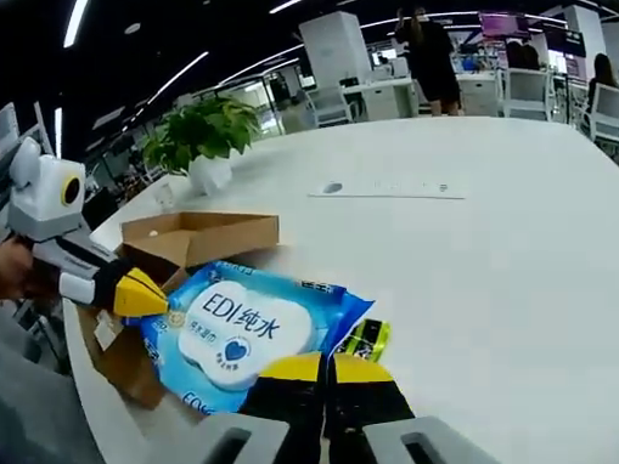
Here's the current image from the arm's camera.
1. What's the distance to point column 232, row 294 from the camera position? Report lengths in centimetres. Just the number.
18.4
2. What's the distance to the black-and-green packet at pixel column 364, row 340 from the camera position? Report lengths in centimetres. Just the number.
21.8
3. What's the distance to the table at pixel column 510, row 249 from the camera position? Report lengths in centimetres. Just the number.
23.6
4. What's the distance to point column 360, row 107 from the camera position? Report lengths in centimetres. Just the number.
310.1
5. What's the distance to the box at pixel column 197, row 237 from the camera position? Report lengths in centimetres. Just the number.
25.3
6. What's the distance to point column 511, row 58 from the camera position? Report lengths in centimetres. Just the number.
141.2
